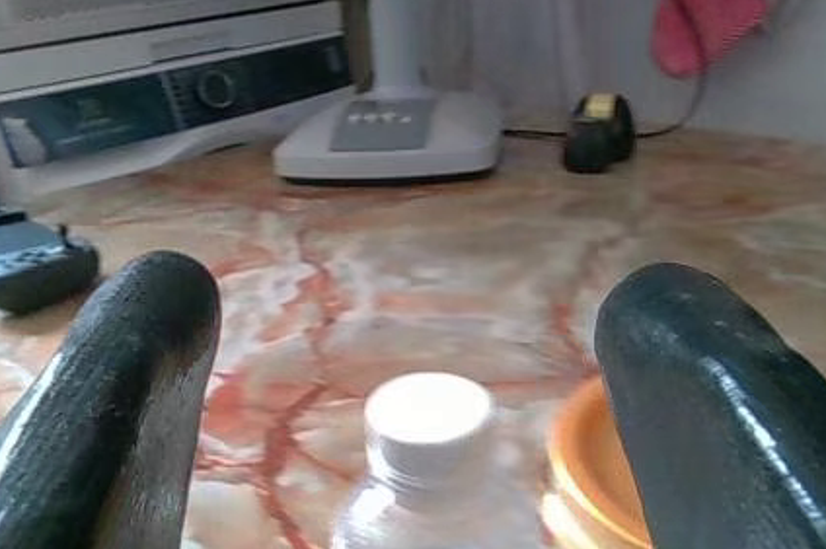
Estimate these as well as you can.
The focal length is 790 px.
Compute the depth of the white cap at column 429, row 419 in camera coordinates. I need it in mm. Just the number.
174
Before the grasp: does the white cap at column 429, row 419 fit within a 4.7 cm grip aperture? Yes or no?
Yes
